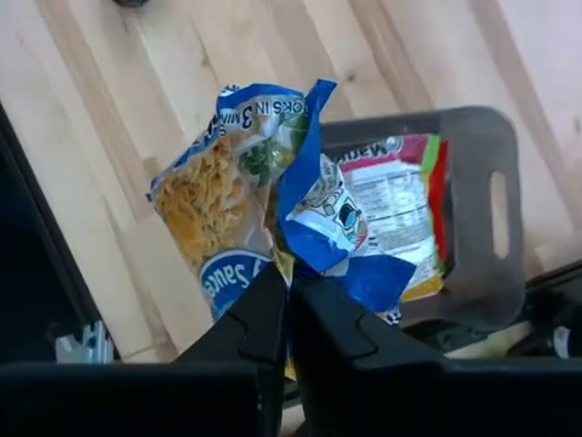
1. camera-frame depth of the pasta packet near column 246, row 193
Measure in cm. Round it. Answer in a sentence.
Looking through the camera, the pasta packet near column 246, row 193 is about 11 cm away.
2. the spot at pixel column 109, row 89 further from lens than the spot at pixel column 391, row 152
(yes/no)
yes
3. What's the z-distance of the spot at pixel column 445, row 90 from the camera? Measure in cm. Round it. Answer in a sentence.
The spot at pixel column 445, row 90 lies at roughly 32 cm from the camera.
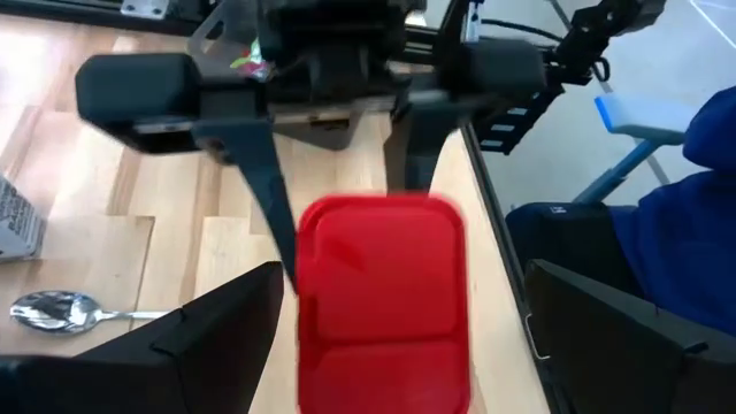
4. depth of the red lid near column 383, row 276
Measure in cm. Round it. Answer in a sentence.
Looking through the camera, the red lid near column 383, row 276 is about 10 cm away.
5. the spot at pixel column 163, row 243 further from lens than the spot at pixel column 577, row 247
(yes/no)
no
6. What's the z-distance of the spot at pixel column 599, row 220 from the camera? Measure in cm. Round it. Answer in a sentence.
The spot at pixel column 599, row 220 lies at roughly 68 cm from the camera.
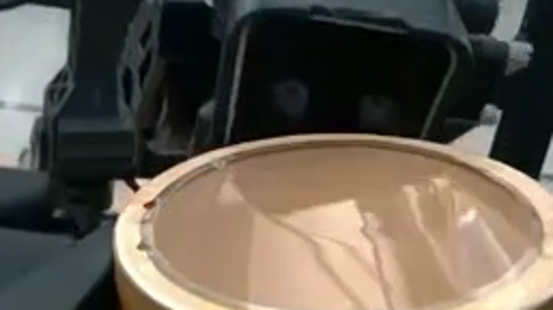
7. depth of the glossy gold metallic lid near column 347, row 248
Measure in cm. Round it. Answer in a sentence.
Looking through the camera, the glossy gold metallic lid near column 347, row 248 is about 9 cm away.
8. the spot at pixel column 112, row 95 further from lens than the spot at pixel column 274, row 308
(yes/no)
yes
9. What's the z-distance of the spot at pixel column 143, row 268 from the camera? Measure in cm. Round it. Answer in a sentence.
The spot at pixel column 143, row 268 lies at roughly 8 cm from the camera.
